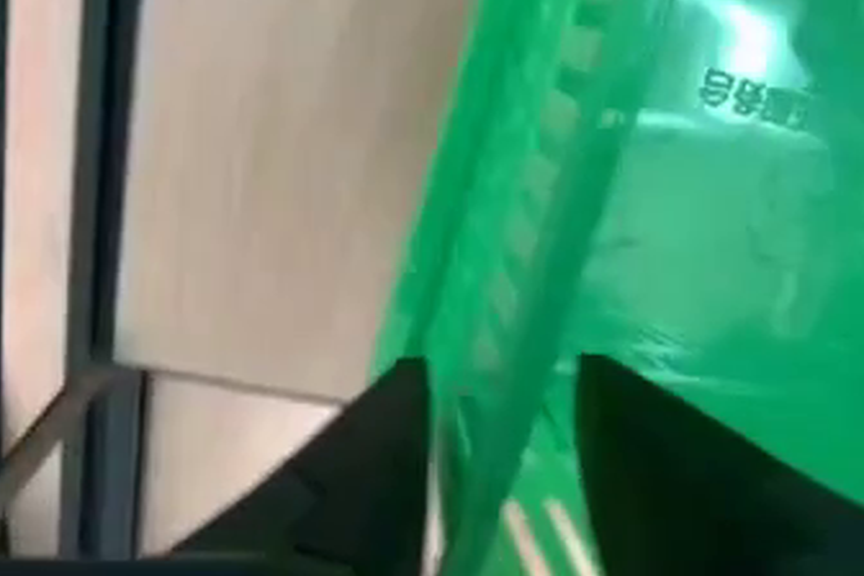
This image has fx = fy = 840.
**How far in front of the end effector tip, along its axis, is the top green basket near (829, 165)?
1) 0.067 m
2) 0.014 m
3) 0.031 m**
1)

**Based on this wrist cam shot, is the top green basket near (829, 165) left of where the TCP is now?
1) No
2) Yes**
1)

